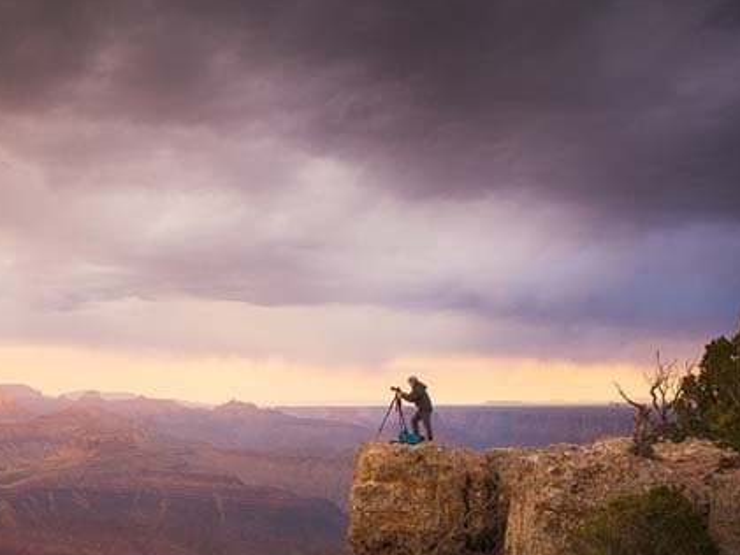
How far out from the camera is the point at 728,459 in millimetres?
20141

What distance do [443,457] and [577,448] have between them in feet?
15.6

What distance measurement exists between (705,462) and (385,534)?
10.8 meters

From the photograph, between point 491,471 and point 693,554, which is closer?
point 693,554

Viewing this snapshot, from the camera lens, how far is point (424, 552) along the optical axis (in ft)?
75.6

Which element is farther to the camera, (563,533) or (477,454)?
(477,454)

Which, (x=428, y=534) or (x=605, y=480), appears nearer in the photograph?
(x=605, y=480)

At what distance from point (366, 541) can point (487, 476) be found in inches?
201

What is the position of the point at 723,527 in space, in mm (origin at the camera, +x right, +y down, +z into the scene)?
(8848, 6358, 17648)

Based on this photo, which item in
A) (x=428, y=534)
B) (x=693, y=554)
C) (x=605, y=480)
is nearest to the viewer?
(x=693, y=554)

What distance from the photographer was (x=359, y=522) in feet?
80.1

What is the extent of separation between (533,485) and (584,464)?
5.23 feet

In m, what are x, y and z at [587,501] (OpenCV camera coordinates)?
(5.97, 6.23, 18.89)

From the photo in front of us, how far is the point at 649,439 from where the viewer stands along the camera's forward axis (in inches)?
868

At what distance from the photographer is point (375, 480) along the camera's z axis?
80.9 ft

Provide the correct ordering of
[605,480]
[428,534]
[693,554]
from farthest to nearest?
[428,534]
[605,480]
[693,554]

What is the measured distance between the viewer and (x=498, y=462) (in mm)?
25257

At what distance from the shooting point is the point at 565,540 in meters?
18.6

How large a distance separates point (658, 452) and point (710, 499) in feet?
14.1

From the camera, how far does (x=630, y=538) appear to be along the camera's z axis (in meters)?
16.4

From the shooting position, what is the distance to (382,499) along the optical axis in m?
24.4

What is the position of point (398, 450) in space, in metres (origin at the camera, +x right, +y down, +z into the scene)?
(1.03, 6.54, 24.89)

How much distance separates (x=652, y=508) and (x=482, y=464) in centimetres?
895
